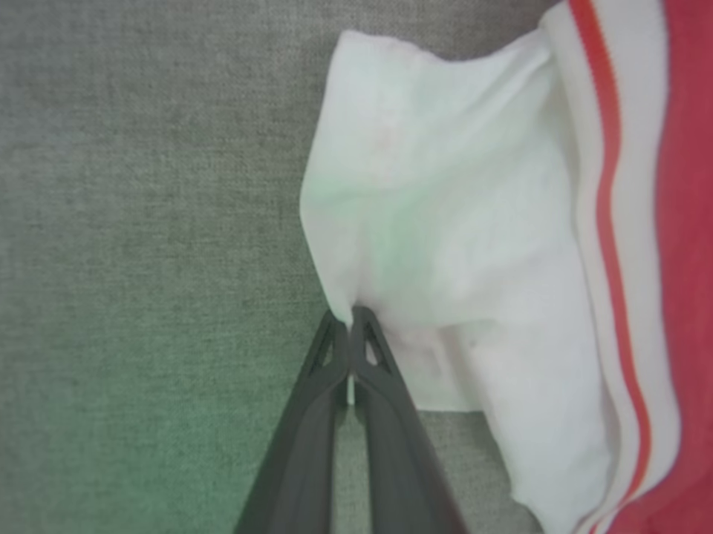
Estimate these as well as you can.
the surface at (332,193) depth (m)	0.089
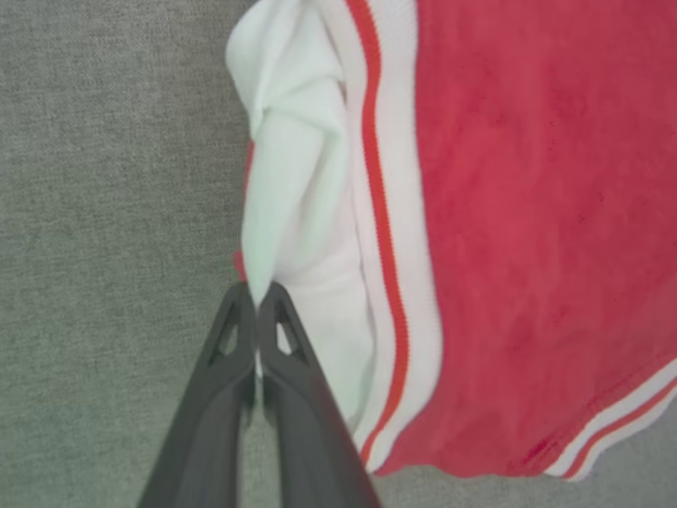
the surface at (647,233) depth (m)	0.190
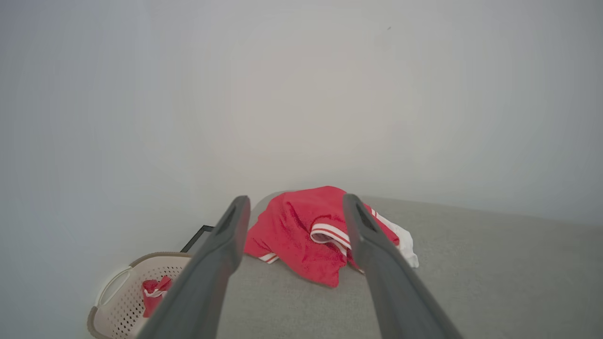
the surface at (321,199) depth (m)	0.377
